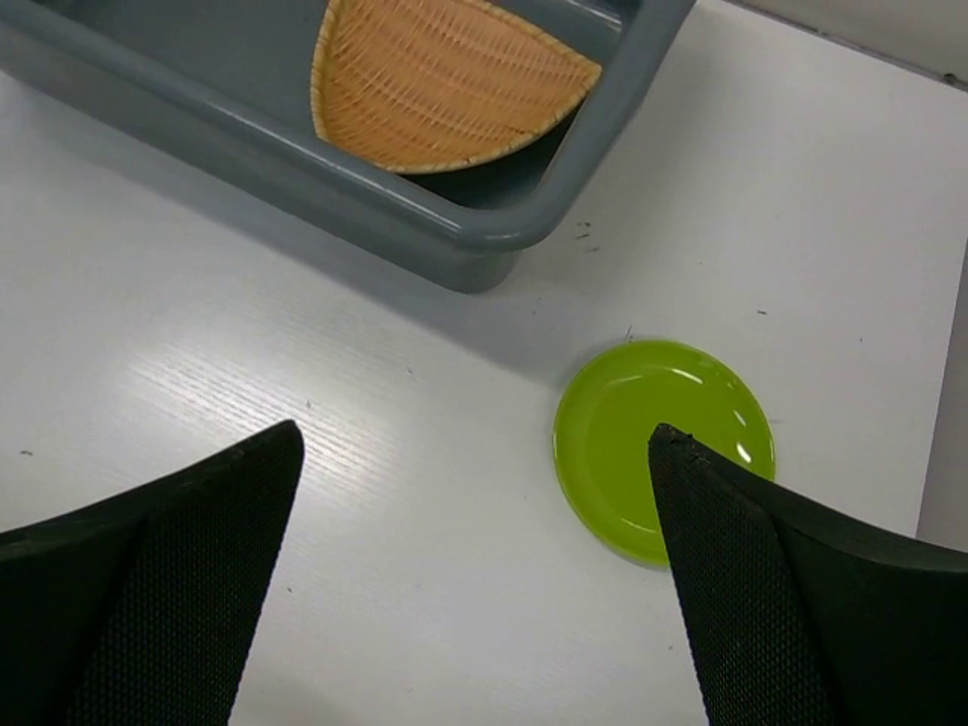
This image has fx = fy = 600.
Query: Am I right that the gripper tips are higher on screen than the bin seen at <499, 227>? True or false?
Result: false
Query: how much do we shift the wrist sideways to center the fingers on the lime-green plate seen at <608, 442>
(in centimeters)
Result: 8 to the right
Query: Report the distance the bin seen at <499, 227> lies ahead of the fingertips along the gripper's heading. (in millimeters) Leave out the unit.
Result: 155
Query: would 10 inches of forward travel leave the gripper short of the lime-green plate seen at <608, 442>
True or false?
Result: false
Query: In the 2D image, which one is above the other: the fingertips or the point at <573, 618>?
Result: the fingertips
